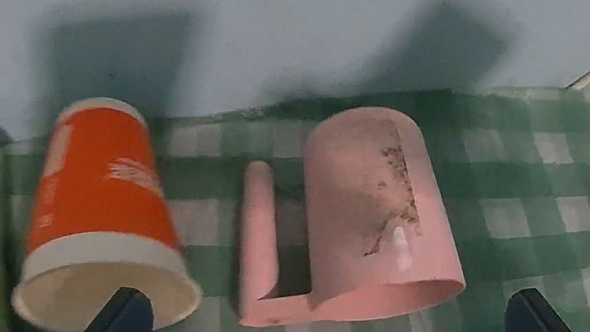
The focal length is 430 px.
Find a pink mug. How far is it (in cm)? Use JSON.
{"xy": [384, 257], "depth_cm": 16.5}
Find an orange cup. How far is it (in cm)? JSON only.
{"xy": [101, 235], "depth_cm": 14.1}
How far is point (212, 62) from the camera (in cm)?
24.3
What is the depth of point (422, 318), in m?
0.224
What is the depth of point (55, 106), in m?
0.236
